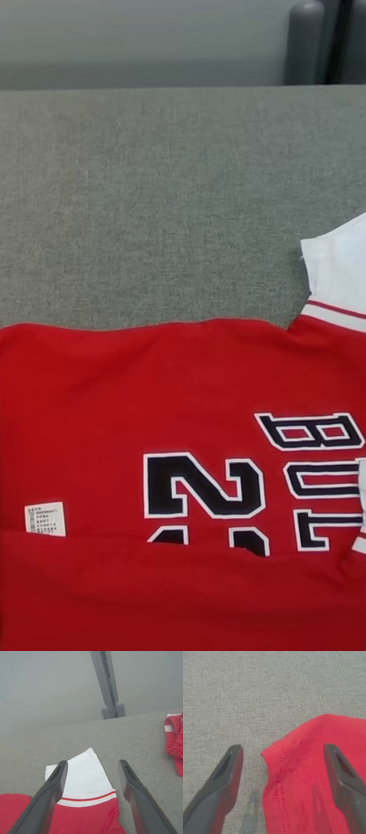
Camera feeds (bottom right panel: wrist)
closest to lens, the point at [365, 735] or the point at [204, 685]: the point at [365, 735]
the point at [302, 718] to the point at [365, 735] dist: 2.4 inches
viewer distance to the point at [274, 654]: 9.9 inches
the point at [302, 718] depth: 7.8 inches
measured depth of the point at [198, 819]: 2.7 inches
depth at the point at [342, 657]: 9.7 inches
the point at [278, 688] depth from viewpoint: 8.6 inches
